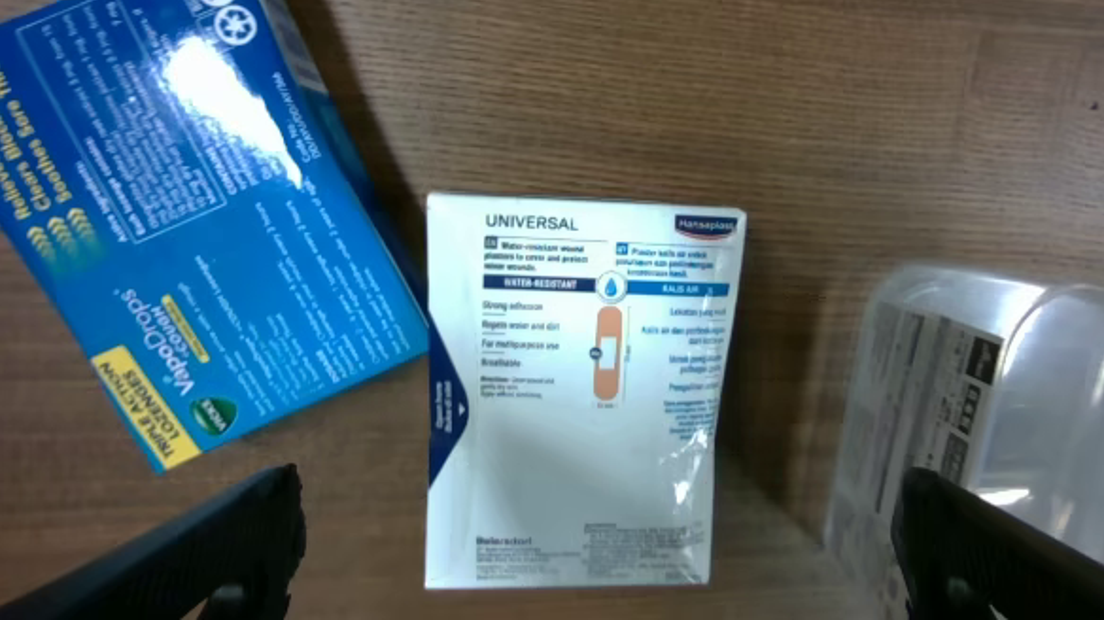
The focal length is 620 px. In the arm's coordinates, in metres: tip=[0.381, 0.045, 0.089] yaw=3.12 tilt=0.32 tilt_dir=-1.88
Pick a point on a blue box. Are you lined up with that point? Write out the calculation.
Blue box: pixel (182, 216)
Going straight down, the gripper lands at: (577, 378)
Offset right in the picture ≈ -0.097 m
Offset up in the picture ≈ 0.040 m
Picture right, in the arm's axes = (cos(yaw), sin(yaw)) = (cos(3.12), sin(3.12)) = (-1.000, 0.022)
Picture up, in the arm's axes = (-sin(yaw), cos(yaw)) = (-0.022, -1.000)
Move = offset right · picture right + offset up · picture up = -0.097 · (-1.000, 0.022) + 0.040 · (-0.022, -1.000) = (0.096, -0.042) m
Target = tip + move = (0.381, 0.045) + (0.096, -0.042) = (0.477, 0.003) m
Distance to move = √(0.096² + (-0.042)²) = 0.105 m
Lined up (within 0.02 m)? 0.105 ≥ 0.02, so no
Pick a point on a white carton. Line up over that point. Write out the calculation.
White carton: pixel (583, 288)
Going straight down, the gripper lands at: (577, 378)
Offset right in the picture ≈ 0.002 m
Offset up in the picture ≈ 0.023 m
Picture right, in the arm's axes = (cos(yaw), sin(yaw)) = (cos(3.12), sin(3.12)) = (-1.000, 0.022)
Picture up, in the arm's axes = (-sin(yaw), cos(yaw)) = (-0.022, -1.000)
Move = offset right · picture right + offset up · picture up = 0.002 · (-1.000, 0.022) + 0.023 · (-0.022, -1.000) = (-0.003, -0.023) m
Target = tip + move = (0.381, 0.045) + (-0.003, -0.023) = (0.378, 0.022) m
Distance to move = √((-0.003)² + (-0.023)²) = 0.023 m
Lined up already (within 0.02 m)? 0.023 ≥ 0.02, so no
